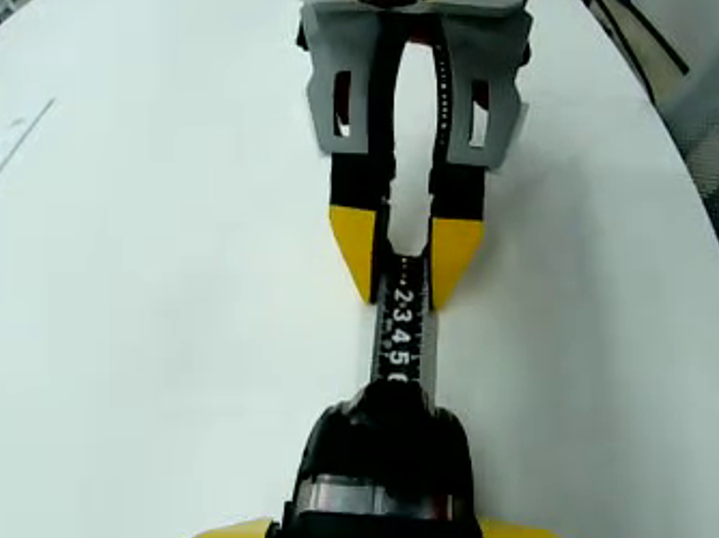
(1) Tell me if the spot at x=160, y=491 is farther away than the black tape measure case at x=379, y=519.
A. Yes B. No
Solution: A
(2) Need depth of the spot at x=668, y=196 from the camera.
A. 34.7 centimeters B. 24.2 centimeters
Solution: B
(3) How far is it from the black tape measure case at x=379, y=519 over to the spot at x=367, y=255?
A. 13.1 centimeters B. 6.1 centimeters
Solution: A
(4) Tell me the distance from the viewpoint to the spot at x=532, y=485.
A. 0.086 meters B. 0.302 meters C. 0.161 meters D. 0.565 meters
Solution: C
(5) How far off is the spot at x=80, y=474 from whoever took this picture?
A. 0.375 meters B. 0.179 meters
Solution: B
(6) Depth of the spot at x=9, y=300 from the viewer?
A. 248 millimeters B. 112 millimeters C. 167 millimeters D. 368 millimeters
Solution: A
